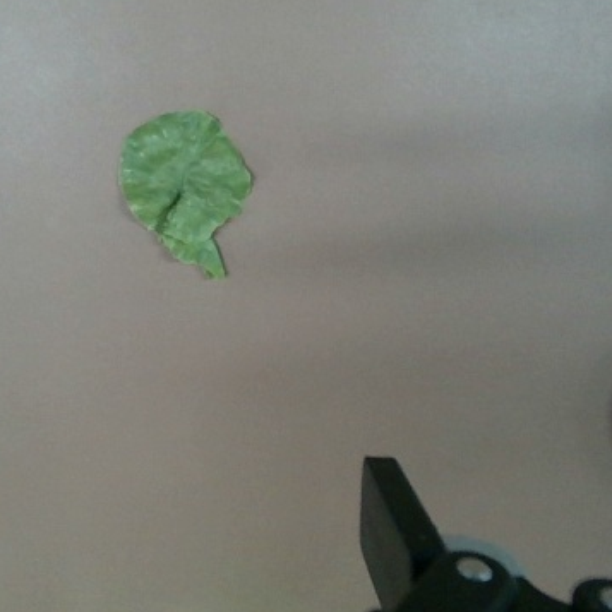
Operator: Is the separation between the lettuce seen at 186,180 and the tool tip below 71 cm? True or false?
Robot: true
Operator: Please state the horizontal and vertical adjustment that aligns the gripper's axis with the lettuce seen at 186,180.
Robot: left 1.0 cm and up 7.6 cm
